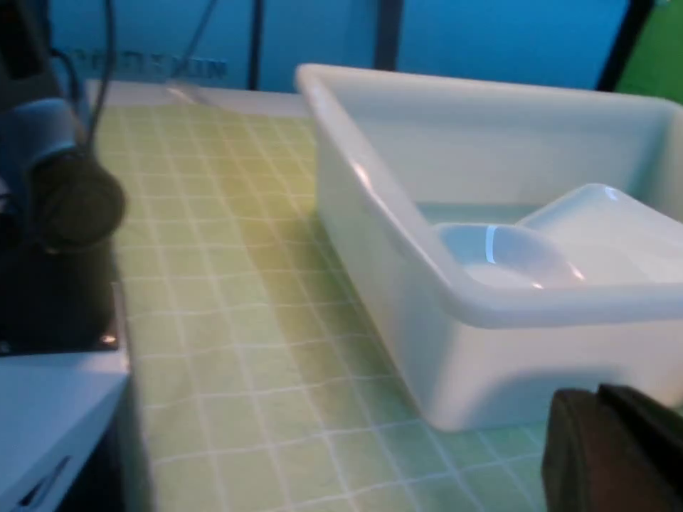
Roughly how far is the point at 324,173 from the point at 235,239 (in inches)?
4.54

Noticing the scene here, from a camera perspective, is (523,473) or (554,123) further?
(554,123)

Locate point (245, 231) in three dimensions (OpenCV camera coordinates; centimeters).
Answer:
(-10.2, -2.6, 68.6)

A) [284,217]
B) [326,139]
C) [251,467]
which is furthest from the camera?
[284,217]

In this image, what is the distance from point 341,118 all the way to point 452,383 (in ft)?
0.854

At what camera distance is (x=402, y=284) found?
0.492 metres

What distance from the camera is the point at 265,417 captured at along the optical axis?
46.8 centimetres

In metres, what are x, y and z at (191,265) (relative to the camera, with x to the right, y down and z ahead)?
(-0.141, 0.009, 0.615)

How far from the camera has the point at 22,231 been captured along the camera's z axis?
409mm

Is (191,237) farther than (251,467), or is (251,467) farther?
(191,237)

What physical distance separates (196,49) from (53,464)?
1.056 metres

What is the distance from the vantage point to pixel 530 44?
1567 mm

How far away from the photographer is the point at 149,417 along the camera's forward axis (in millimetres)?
449

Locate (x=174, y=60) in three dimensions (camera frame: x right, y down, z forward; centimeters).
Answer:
(-33.3, -39.2, 131.4)

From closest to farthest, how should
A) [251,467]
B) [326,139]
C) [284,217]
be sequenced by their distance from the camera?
[251,467] → [326,139] → [284,217]

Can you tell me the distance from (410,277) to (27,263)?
256 mm

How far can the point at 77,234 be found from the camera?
41.3 cm

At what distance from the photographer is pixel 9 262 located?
0.410m

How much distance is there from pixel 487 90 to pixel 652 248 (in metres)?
0.253

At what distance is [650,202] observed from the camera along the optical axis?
0.823 m

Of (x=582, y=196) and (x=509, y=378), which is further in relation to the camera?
(x=582, y=196)

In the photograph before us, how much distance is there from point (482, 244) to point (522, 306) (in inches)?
6.81

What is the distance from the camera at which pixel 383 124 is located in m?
0.697
